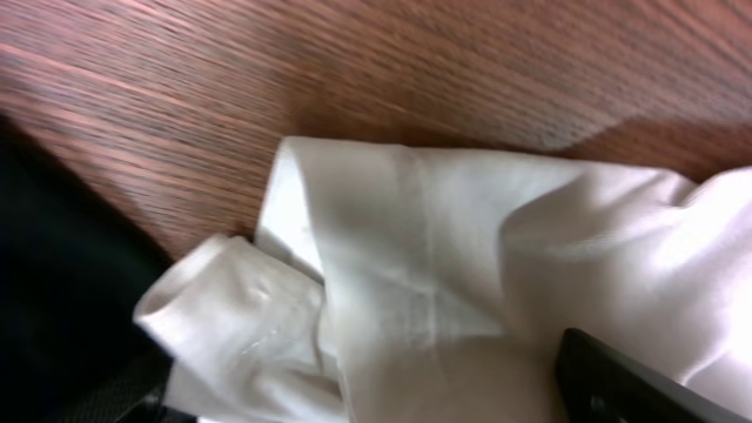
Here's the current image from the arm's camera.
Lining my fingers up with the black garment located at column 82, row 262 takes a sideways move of six centimetres to the left.
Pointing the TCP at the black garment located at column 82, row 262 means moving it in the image up.
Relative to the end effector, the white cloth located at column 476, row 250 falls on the right.
